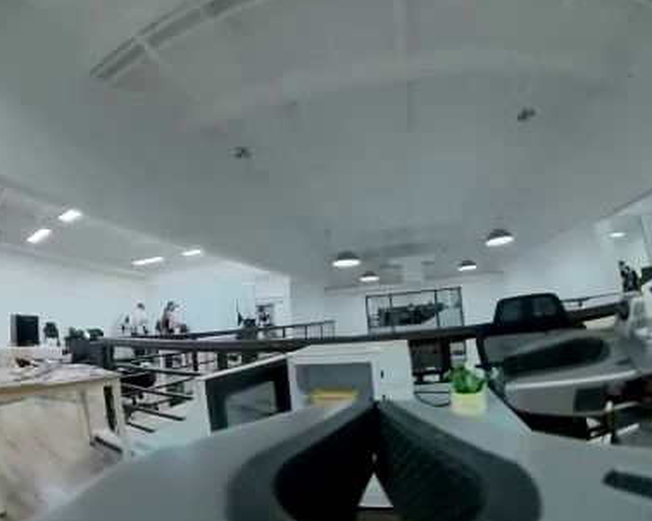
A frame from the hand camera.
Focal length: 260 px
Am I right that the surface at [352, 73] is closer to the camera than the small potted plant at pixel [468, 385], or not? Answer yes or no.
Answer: no
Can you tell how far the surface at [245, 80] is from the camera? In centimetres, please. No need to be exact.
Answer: 255 centimetres
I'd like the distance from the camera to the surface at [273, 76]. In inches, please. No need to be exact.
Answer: 100 inches
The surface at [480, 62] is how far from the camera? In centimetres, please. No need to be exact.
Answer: 214 centimetres
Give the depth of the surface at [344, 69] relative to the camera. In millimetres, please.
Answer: 2471 millimetres
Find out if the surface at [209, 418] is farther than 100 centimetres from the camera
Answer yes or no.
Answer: no
